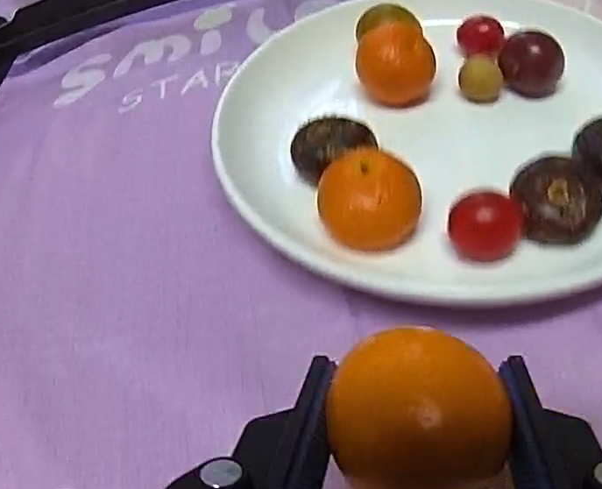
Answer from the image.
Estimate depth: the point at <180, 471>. 19.2 centimetres
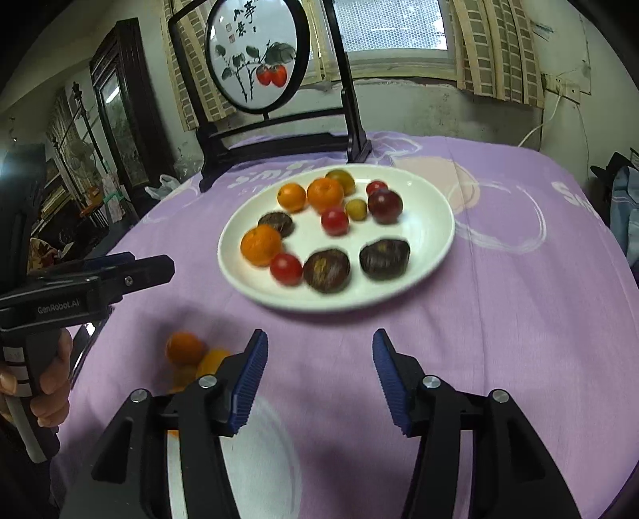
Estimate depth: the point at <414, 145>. 40.0 centimetres
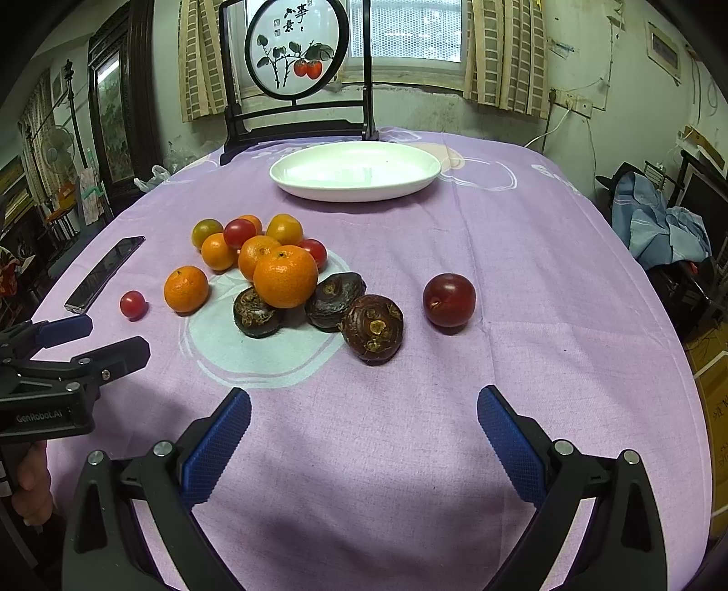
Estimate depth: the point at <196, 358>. 18.4 centimetres
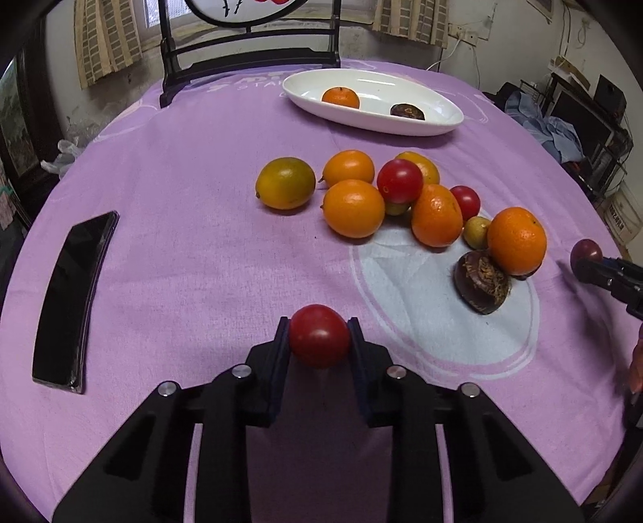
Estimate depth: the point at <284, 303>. 13.4 centimetres
